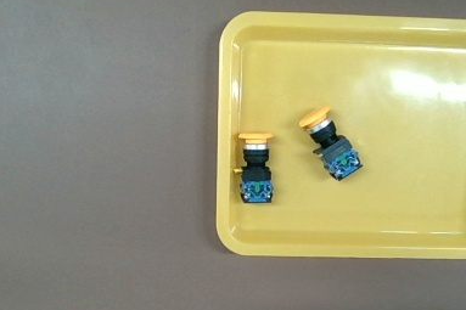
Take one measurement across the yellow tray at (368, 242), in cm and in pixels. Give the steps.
Actual size ≈ 27.0 cm
Opposite edges: (366, 257), (373, 15)
Size in the image = sqrt((373 - 366)^2 + (257 - 15)^2) = 242 px
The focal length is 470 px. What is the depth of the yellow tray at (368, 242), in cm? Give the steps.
Distance from the camera = focal length * actual size / size in the image = 470 * 27.0 / 242 = 52.4 cm
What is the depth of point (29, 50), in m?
0.518
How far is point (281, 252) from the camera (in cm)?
55.1
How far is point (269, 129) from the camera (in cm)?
54.4
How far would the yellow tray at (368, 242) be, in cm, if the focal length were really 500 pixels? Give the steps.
Distance from the camera = focal length * actual size / size in the image = 500 * 27.0 / 242 = 55.8 cm
